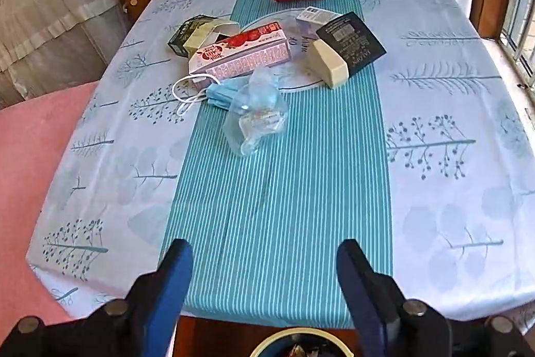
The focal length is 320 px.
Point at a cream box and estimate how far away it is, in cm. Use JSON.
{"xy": [330, 63], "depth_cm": 35.0}
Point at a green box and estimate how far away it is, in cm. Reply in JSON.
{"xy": [196, 34], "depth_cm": 44.8}
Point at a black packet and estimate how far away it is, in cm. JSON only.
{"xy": [351, 39], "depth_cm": 36.0}
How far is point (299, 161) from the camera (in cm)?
33.3
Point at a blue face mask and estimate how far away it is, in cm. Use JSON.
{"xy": [224, 95], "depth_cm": 37.9}
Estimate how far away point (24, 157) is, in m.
0.698
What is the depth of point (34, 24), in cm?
109.9
